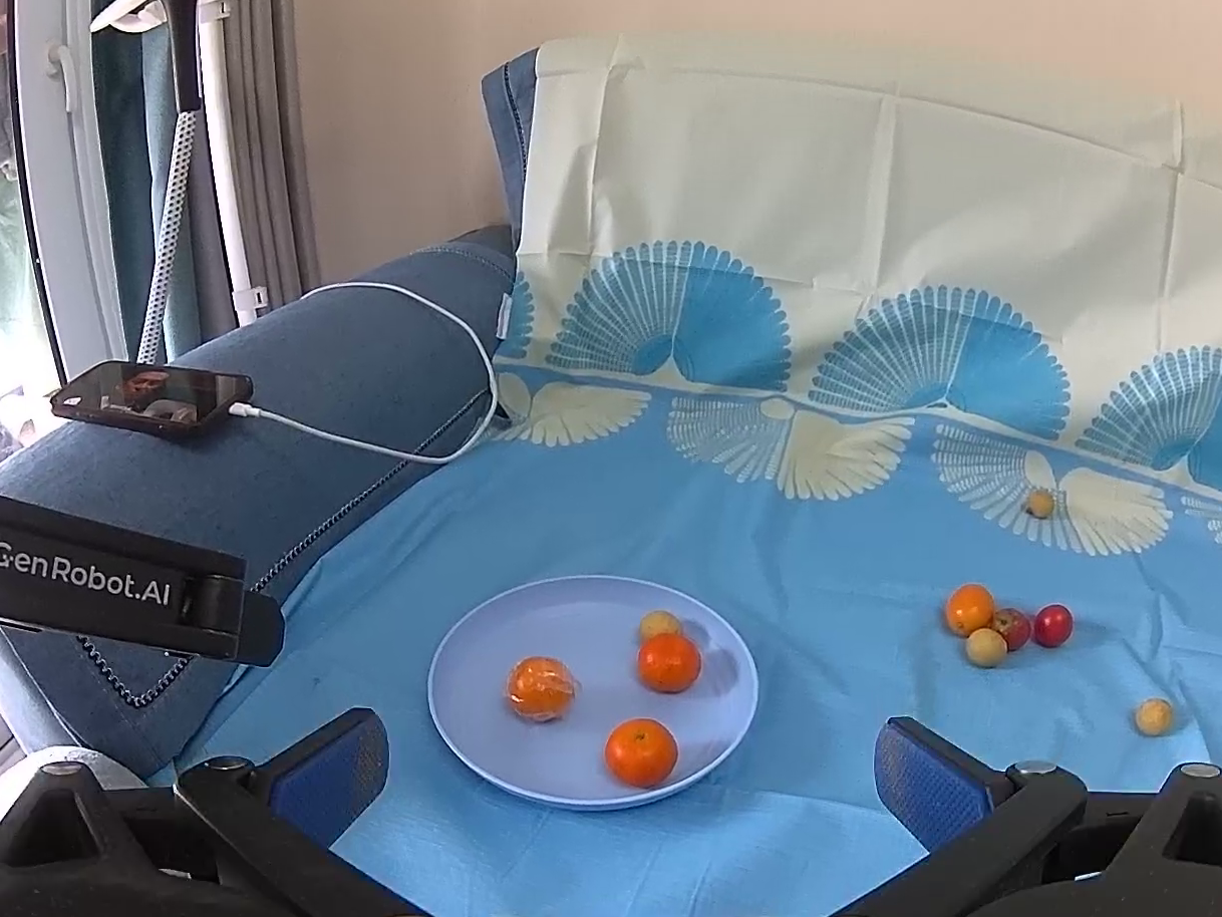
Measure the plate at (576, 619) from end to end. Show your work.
Real size ≈ 19.4 cm
Edges: (428, 692), (757, 692)
Size in pixels = 757 - 428 = 329 px
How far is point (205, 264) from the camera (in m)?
0.879
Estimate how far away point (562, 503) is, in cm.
64.2
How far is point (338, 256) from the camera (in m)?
1.094
